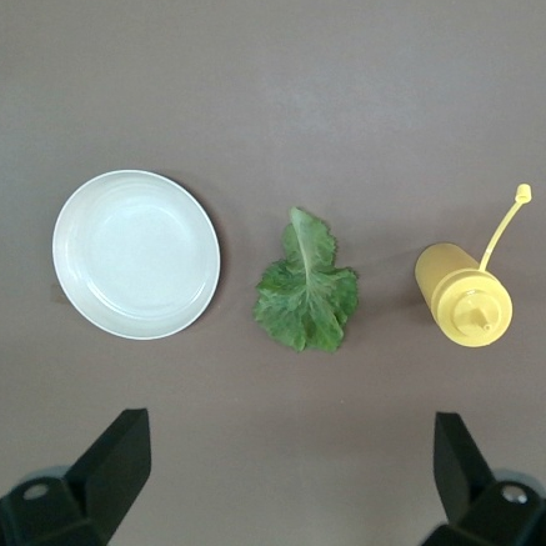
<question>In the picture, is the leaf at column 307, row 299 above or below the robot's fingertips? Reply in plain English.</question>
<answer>In the picture, the leaf at column 307, row 299 is above the robot's fingertips.</answer>
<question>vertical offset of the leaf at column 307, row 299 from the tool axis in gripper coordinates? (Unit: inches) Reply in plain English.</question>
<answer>The gripper's vertical error to the leaf at column 307, row 299, expressed in its own frame, is 1.7 in down.</answer>
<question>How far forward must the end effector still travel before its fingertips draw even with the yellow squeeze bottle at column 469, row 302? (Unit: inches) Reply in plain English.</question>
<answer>The fingertips would draw even with the yellow squeeze bottle at column 469, row 302 after a forward move of 8.8 in.</answer>
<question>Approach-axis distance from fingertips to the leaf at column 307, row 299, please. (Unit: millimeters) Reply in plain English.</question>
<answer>The axial distance from the jaws to the leaf at column 307, row 299 is 387 mm.</answer>
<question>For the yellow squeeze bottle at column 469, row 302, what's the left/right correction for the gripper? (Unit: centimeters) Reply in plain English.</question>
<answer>The side offset from the fingertips to the yellow squeeze bottle at column 469, row 302 works out to 12.5 cm to the right.</answer>
